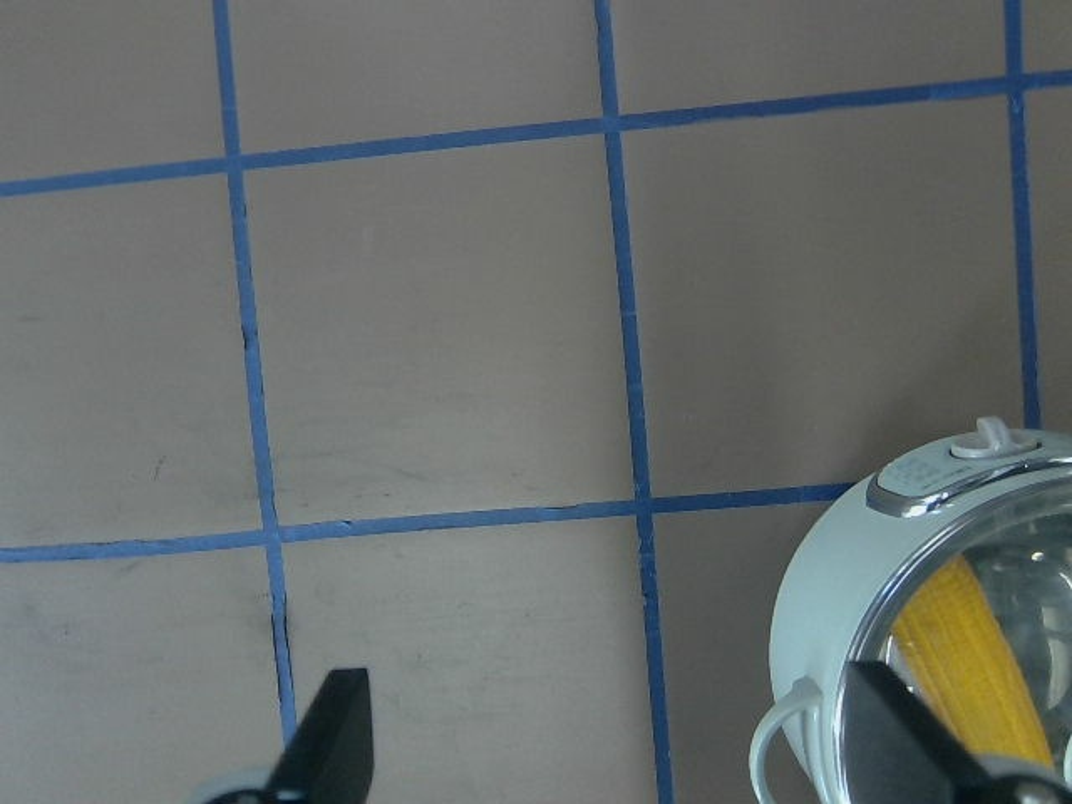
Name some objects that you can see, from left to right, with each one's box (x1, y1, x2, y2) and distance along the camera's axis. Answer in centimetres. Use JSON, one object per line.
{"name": "white electric cooking pot", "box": [750, 417, 1072, 804], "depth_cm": 35.2}
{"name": "yellow sponge", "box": [893, 556, 1054, 769], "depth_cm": 38.9}

